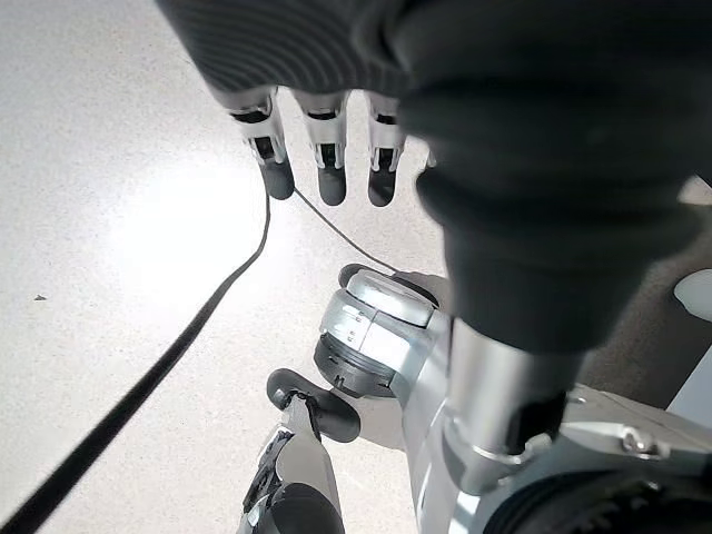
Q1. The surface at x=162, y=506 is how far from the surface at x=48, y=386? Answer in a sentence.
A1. Going straight from the surface at x=48, y=386 to the surface at x=162, y=506 covers 31.4 centimeters.

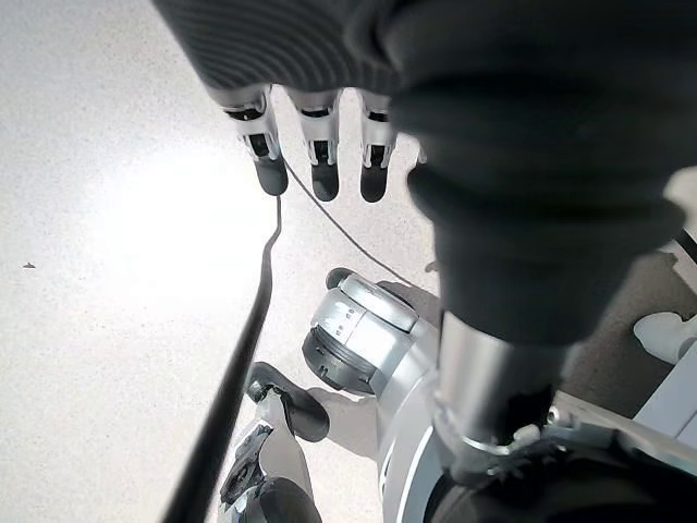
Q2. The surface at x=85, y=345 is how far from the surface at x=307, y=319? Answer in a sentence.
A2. Going straight from the surface at x=307, y=319 to the surface at x=85, y=345 covers 42.1 centimeters.

